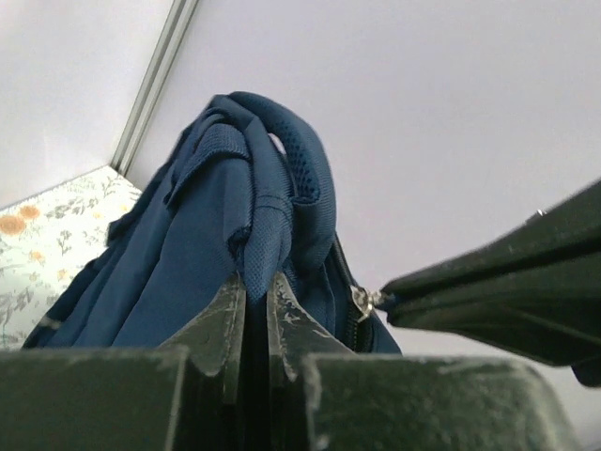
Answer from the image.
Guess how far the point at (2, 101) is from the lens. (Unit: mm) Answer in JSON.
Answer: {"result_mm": 452}
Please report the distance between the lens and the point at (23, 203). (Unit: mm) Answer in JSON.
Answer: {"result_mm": 607}
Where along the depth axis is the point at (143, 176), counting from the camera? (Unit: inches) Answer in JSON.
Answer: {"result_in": 31.8}
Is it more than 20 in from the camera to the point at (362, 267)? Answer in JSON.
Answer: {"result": true}
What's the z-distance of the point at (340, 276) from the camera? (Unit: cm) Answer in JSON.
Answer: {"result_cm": 16.5}
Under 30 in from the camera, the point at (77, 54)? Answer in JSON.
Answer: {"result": true}
